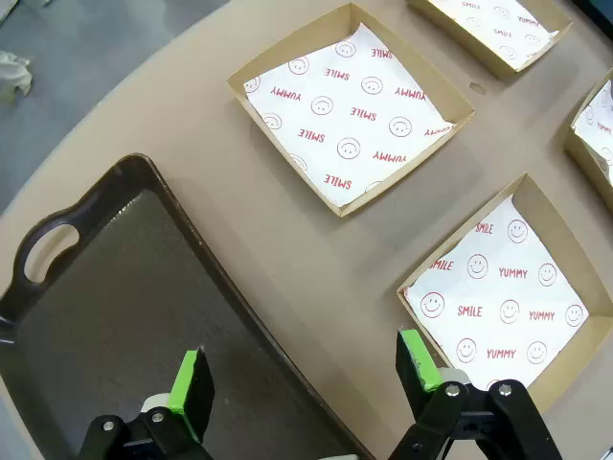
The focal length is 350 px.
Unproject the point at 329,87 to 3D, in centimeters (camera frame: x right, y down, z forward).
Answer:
(2.0, -12.0, 26.7)

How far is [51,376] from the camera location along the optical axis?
0.831ft

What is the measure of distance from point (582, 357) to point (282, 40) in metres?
0.363

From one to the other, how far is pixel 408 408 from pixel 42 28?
2.240m

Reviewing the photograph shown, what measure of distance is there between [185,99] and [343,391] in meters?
0.276

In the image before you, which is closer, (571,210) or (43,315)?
(571,210)

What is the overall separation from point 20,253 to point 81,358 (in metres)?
0.115

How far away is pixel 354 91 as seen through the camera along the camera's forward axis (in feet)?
0.867

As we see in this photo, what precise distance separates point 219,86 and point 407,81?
0.531 feet

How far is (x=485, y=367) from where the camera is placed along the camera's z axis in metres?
0.221

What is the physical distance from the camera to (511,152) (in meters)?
0.244

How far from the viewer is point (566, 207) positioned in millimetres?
232

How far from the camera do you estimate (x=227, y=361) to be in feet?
0.782

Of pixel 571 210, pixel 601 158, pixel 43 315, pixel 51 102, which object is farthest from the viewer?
pixel 51 102

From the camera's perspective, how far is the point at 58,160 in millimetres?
296

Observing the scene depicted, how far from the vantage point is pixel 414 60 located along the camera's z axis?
0.242m

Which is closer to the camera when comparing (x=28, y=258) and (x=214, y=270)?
(x=214, y=270)

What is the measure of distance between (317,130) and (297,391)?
0.195 metres

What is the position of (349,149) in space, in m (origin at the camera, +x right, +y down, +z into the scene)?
(0.033, -0.064, 0.256)

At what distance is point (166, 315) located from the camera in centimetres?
24.9

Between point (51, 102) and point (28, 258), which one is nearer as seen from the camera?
point (28, 258)

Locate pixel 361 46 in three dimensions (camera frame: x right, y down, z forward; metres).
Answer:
(0.049, -0.164, 0.270)

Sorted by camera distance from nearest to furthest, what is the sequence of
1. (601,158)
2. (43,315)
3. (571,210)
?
(601,158) < (571,210) < (43,315)
